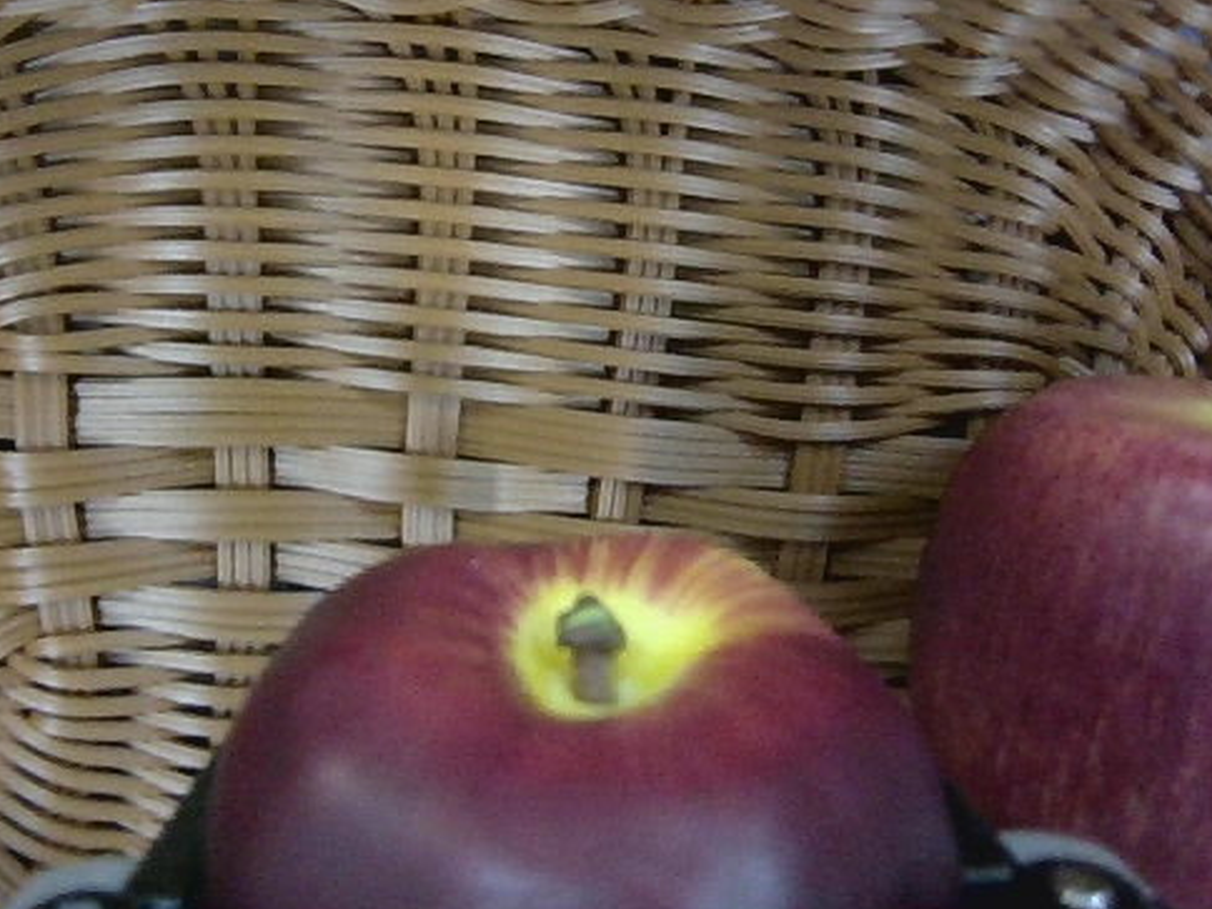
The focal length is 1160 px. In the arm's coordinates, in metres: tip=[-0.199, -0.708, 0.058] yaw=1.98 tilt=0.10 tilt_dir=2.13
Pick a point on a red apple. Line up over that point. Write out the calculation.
Red apple: at (589, 737)
Spot straight below the gripper: (509, 646)
Offset right in the image ≈ -0.004 m
Offset up in the image ≈ 0.024 m (as if seen from straight overhead; perspective puts the point's pixel below the landing spot)
Image right, in the arm's axes = (cos(yaw), sin(yaw)) = (cos(1.98), sin(1.98)) = (-0.398, 0.917)
Image up, in the arm's axes = (-sin(yaw), cos(yaw)) = (-0.917, -0.398)
Move = offset right × image right + offset up × image up = -0.004 × (-0.398, 0.917) + 0.024 × (-0.917, -0.398) = (-0.020, -0.013) m
Target = tip + move = (-0.199, -0.708) + (-0.020, -0.013) = (-0.219, -0.721) m
Length of the move = √((-0.020)² + (-0.013)²) = 0.024 m
Lined up before the move (within 0.02 m)? 0.024 ≥ 0.02, so no
